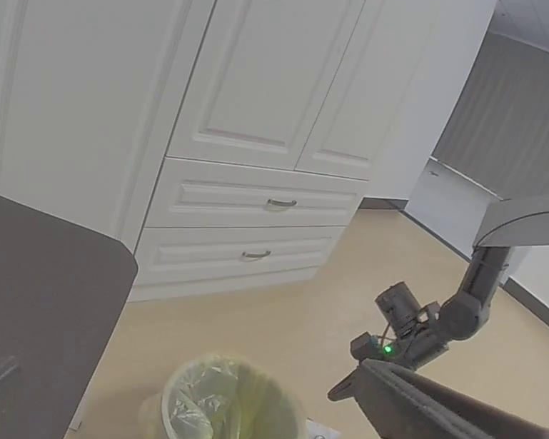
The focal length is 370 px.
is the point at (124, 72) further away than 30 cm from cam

yes

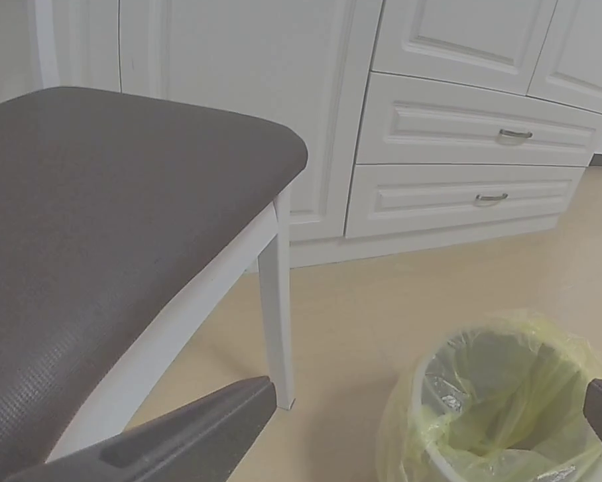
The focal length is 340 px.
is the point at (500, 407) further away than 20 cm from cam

yes

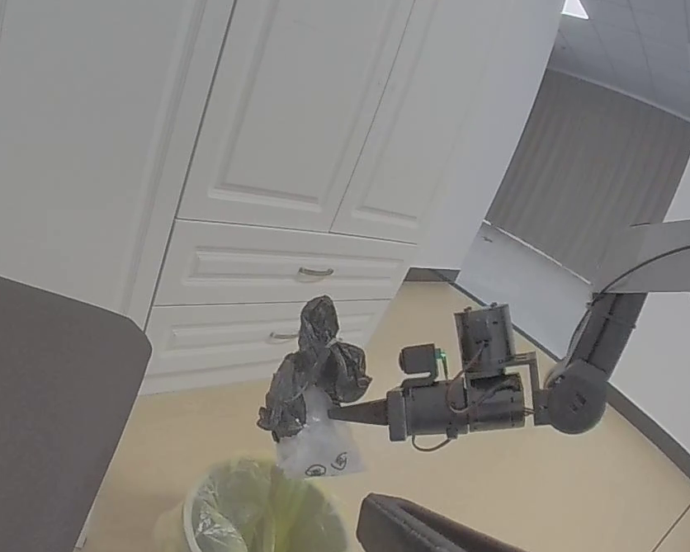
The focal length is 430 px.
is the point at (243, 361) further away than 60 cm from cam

yes

